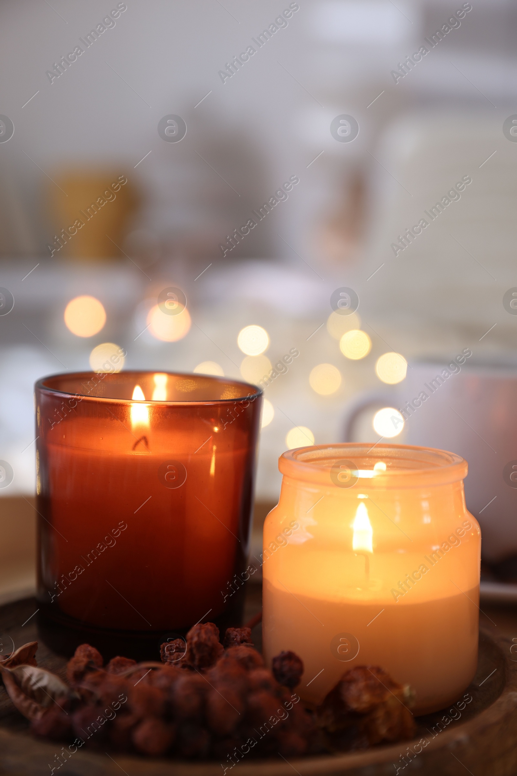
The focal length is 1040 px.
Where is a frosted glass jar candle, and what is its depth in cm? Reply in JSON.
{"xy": [374, 570], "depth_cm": 33.4}
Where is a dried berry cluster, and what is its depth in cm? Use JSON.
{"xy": [187, 700], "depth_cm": 28.8}
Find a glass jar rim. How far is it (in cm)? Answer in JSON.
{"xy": [138, 376], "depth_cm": 42.7}
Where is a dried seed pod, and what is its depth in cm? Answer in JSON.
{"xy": [366, 708], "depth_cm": 30.4}
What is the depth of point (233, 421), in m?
0.368
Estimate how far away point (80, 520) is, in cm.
36.4
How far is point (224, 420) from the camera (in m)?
0.364
